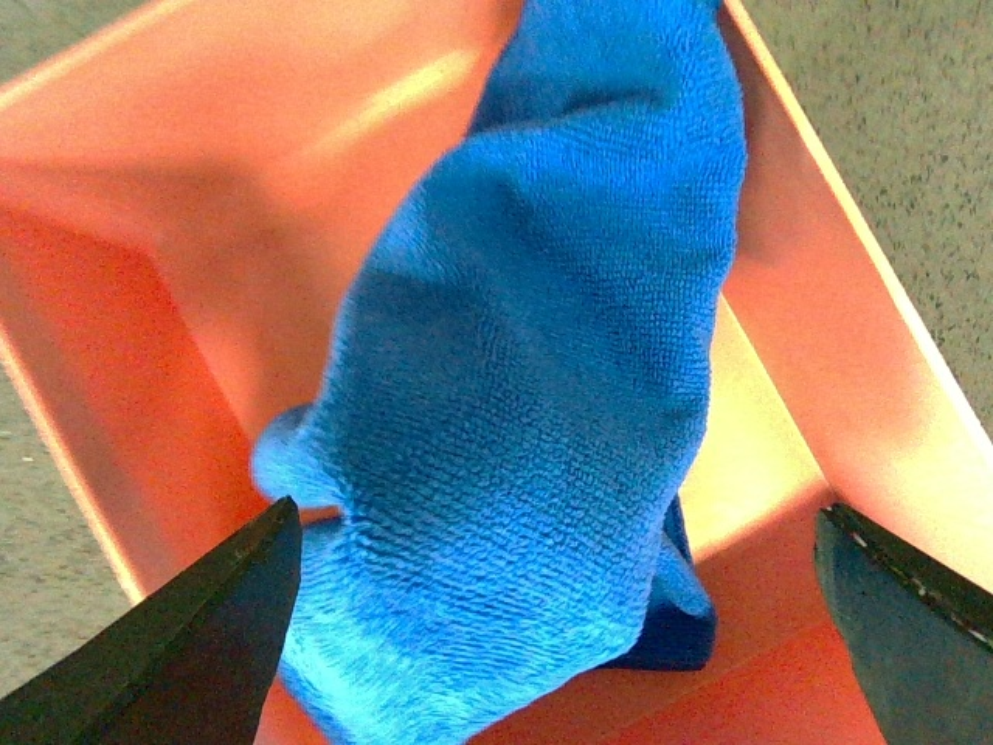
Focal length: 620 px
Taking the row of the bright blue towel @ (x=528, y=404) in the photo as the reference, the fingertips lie below it.
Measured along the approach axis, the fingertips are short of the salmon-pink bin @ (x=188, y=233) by 0.220m.
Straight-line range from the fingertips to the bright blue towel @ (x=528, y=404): 0.062m.
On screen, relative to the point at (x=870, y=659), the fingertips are higher.
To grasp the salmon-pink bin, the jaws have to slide left.
